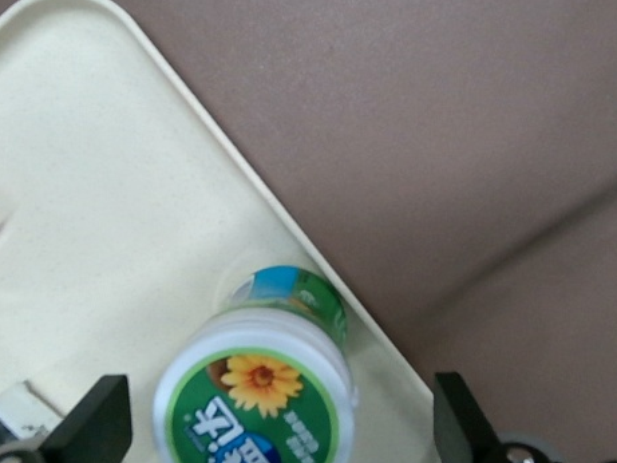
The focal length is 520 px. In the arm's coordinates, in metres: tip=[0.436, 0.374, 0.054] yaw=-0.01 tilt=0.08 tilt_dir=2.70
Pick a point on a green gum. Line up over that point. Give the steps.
Green gum: at (257, 408)
Spot straight below the gripper: (286, 378)
Gap right in the image ≈ -0.004 m
Gap up in the image ≈ 0.001 m
Image right, in the arm's axes = (cos(yaw), sin(yaw)) = (cos(-0.01), sin(-0.01)) = (1.000, -0.010)
Image up, in the arm's axes = (-sin(yaw), cos(yaw)) = (0.010, 1.000)
Move = gap right × image right + gap up × image up = -0.004 × (1.000, -0.010) + 0.001 × (0.010, 1.000) = (-0.004, 0.001) m
New position = tip + move = (0.436, 0.374) + (-0.004, 0.001) = (0.432, 0.375) m
Length of the move = √((-0.004)² + 0.001²) = 0.004 m
Lined up already (within 0.02 m)? 0.004 < 0.02, so yes
